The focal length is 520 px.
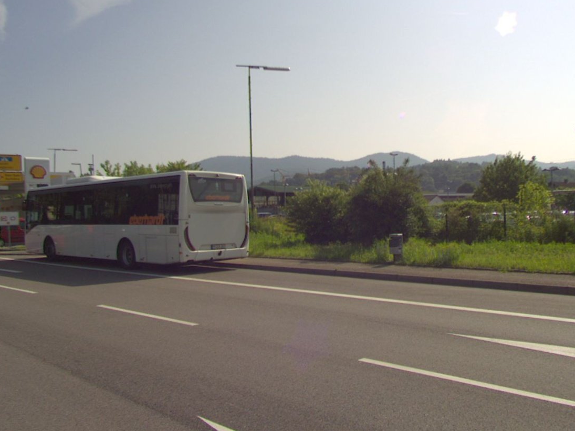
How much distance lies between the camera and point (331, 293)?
11.0 m

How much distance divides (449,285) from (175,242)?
779 centimetres

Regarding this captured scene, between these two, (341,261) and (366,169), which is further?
(366,169)

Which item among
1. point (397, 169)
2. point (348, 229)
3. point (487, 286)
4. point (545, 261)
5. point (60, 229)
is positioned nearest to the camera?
point (487, 286)

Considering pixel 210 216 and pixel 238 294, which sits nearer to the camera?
pixel 238 294

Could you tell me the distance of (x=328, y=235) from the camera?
21548mm

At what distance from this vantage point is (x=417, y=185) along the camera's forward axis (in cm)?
1841

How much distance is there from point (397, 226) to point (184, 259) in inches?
292

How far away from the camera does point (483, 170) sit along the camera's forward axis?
39.6 meters

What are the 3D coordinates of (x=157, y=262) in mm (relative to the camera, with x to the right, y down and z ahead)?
(-3840, 1367, 15979)

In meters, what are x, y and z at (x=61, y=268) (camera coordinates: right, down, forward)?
(-8.03, 1.85, 19.38)

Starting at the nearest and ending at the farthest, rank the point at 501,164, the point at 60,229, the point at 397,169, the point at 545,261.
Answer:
the point at 545,261, the point at 397,169, the point at 60,229, the point at 501,164

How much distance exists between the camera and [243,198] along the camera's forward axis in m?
16.7

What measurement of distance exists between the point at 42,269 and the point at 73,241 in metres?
1.41

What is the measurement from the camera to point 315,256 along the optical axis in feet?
55.4

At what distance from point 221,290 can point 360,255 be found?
5.74 meters

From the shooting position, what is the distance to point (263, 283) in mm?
13089

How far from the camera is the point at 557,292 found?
1005cm

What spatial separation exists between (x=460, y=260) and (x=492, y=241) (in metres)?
6.02

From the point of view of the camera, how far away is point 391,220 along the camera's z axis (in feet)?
59.5

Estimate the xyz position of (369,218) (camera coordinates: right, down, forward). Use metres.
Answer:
(2.93, 0.11, 18.43)

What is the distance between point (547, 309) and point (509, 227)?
34.7 ft

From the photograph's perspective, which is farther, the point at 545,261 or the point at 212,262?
the point at 212,262
